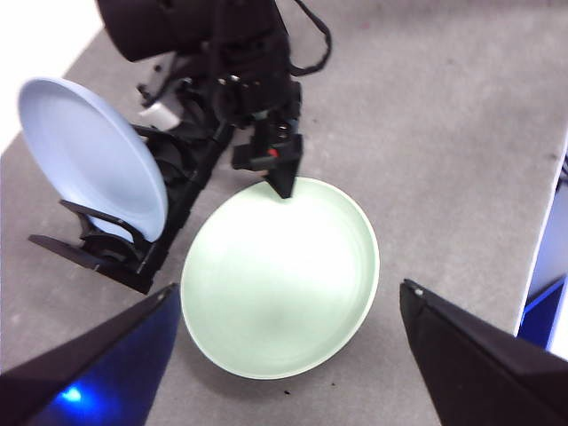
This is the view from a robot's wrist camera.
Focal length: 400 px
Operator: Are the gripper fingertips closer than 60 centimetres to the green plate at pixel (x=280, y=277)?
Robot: Yes.
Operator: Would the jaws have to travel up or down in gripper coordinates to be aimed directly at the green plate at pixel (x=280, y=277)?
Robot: Down.
